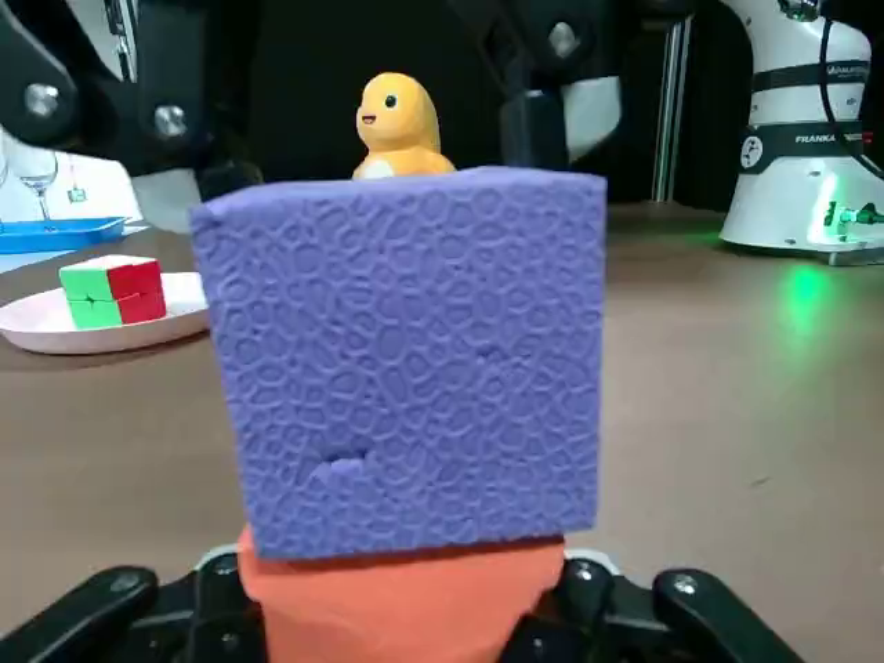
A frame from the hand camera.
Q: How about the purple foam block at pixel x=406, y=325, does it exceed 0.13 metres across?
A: No.
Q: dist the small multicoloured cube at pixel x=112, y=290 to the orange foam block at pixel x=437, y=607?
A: 0.398 metres.
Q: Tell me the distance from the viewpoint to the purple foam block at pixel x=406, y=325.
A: 0.080 metres.
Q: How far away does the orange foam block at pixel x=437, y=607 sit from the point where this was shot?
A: 0.095 metres.
